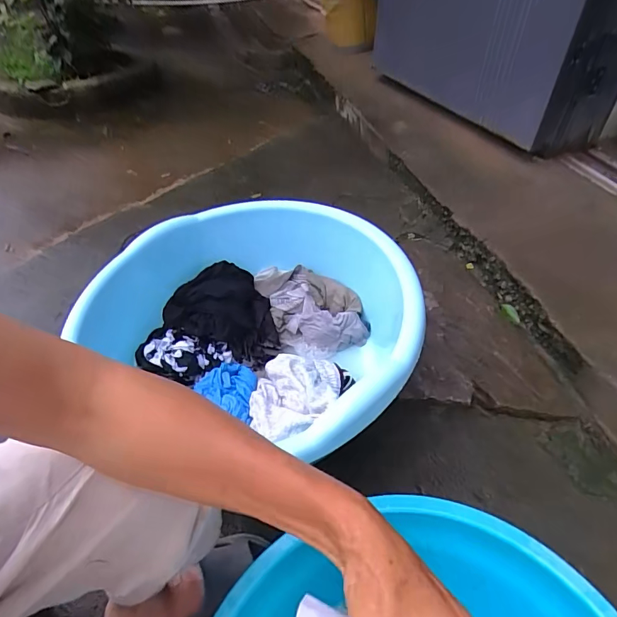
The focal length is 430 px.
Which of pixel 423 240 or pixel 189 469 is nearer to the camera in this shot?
pixel 189 469

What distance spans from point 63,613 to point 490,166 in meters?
1.372

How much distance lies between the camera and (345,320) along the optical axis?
0.837m

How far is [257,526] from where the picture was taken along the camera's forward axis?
673 millimetres

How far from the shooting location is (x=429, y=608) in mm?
249

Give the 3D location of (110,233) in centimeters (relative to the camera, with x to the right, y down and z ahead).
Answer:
(-58.0, -22.0, 125.6)

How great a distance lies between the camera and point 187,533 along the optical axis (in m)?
0.356

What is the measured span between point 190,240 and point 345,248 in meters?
0.321

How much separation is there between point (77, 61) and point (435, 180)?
5.015ft

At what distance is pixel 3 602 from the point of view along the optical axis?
340 millimetres

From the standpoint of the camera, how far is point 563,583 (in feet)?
1.564

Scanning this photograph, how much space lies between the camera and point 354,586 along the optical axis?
252 millimetres

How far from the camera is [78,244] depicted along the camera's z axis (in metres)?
1.263

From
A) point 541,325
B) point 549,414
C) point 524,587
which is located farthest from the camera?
point 541,325

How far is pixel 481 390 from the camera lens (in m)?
0.805

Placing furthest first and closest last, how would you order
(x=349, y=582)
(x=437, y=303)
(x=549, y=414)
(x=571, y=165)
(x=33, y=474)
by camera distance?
(x=571, y=165) → (x=437, y=303) → (x=549, y=414) → (x=33, y=474) → (x=349, y=582)

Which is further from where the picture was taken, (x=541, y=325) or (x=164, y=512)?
(x=541, y=325)

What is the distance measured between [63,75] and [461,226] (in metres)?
1.764

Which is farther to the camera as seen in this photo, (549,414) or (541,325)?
(541,325)

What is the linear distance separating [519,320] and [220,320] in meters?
0.650

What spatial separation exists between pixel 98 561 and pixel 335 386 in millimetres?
436

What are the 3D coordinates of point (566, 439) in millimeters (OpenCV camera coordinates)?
(457, 232, 761)

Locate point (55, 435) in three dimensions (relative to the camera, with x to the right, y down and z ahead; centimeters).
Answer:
(-17.1, 8.6, 28.9)
